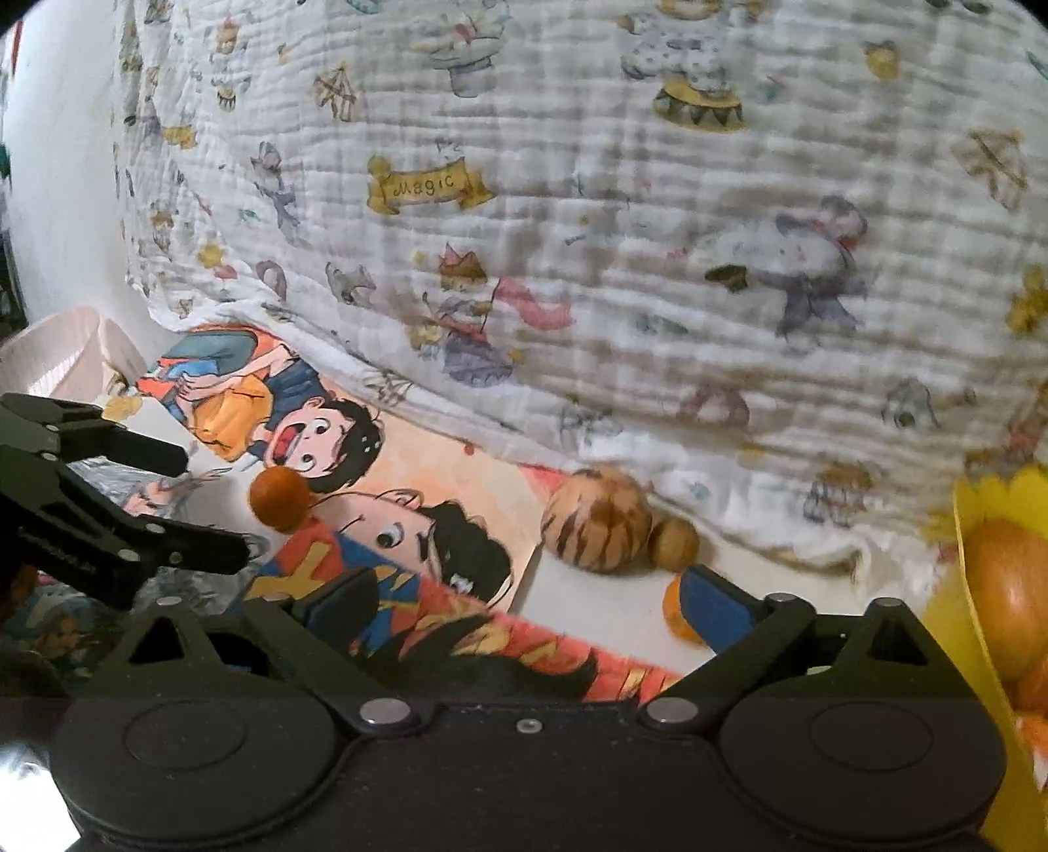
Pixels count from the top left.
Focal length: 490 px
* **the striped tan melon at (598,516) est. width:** 4.9 centimeters.
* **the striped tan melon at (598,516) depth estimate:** 21.7 centimeters.
